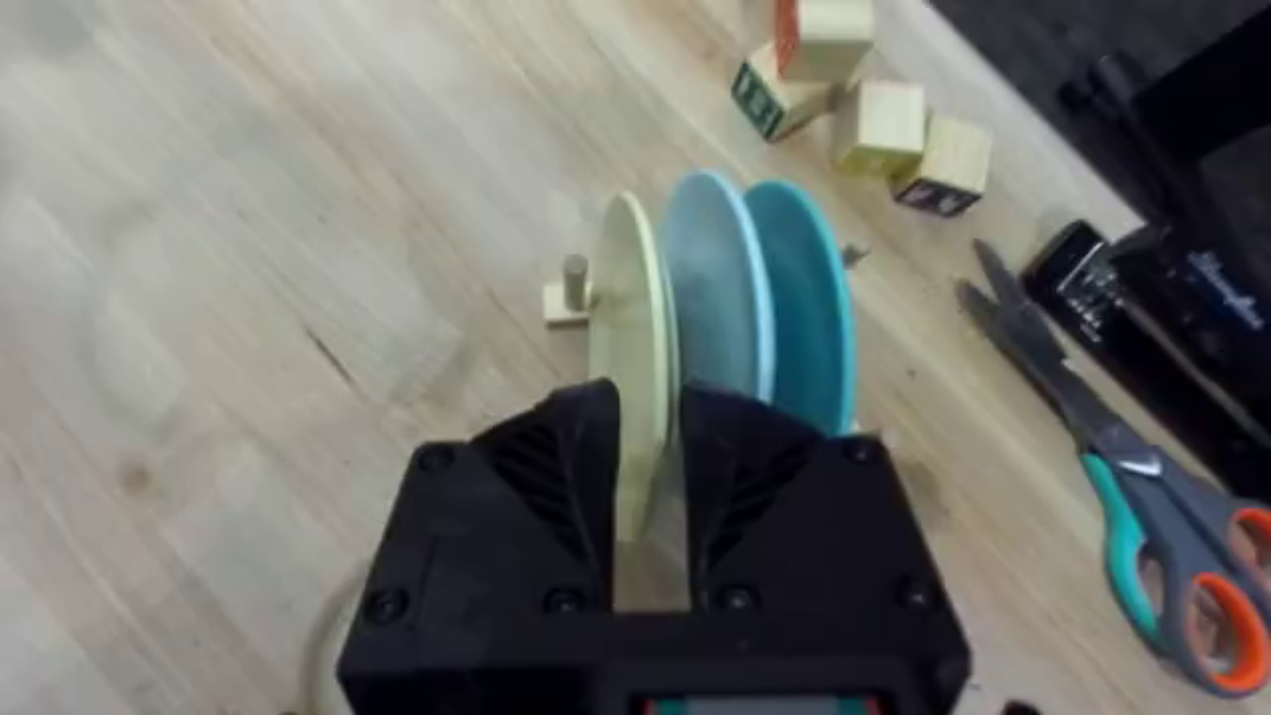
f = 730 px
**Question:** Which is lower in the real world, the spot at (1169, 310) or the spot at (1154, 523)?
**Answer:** spot at (1154, 523)

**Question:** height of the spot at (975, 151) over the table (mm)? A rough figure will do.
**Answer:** 30

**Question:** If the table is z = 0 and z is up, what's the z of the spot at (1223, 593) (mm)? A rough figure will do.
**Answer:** 24

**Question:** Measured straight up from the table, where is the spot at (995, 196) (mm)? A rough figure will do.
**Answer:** 0

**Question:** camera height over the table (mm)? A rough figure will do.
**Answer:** 305

